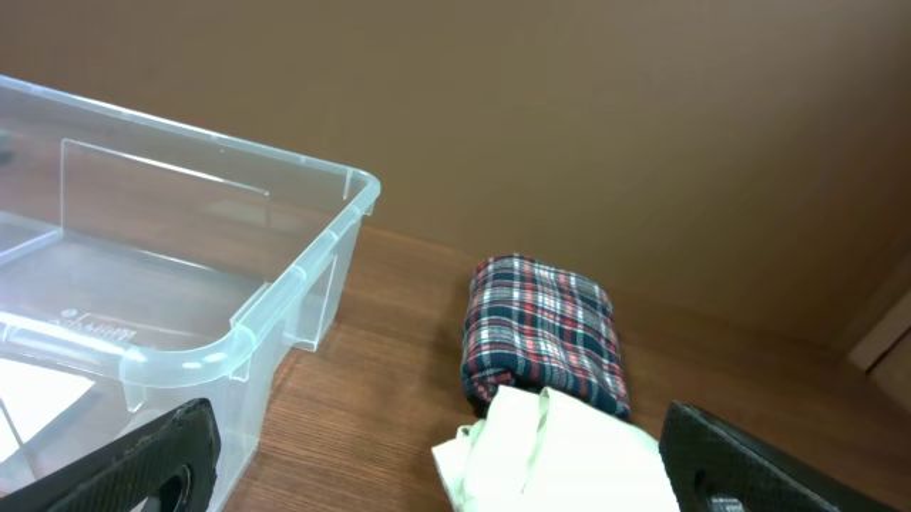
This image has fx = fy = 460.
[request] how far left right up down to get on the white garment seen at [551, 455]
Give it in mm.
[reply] right by 58 millimetres; down by 147 millimetres
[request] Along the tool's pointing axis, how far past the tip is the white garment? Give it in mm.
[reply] roughly 124 millimetres
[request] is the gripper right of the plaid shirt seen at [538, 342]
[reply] no
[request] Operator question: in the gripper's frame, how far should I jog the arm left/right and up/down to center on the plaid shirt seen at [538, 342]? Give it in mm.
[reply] right by 70 millimetres; down by 152 millimetres
